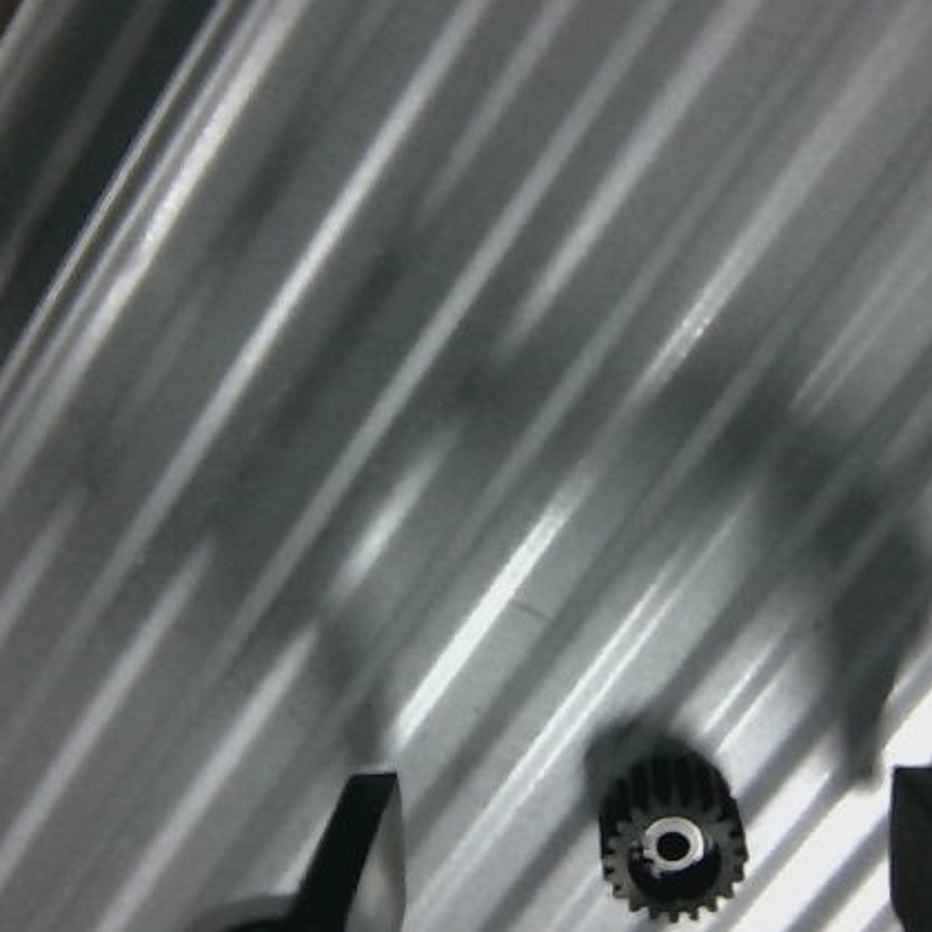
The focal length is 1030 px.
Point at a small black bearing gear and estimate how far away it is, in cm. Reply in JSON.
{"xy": [673, 831], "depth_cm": 15.4}
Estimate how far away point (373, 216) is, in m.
0.15
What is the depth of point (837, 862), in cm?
16.3
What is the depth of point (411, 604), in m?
0.16
